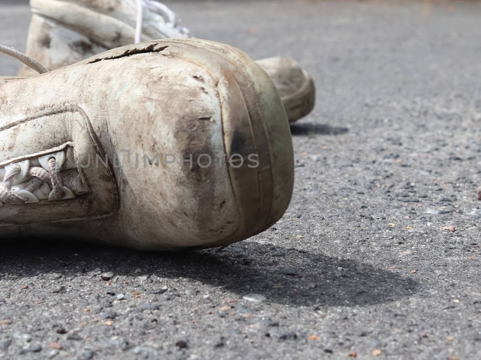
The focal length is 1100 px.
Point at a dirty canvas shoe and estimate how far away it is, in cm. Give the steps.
Location: (124, 24)
Opposite edges: (31, 4), (313, 82)
Size in the image = √((313 − 31)² + (82 − 4)²) = 293 px
True size ≈ 26.0 cm
Distance = focal length × true size / size in the image = 1100 × 26.0 / 293 = 97.6 cm
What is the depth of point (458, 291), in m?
0.67
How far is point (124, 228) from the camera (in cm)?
69.6
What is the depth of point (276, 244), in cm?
73.9
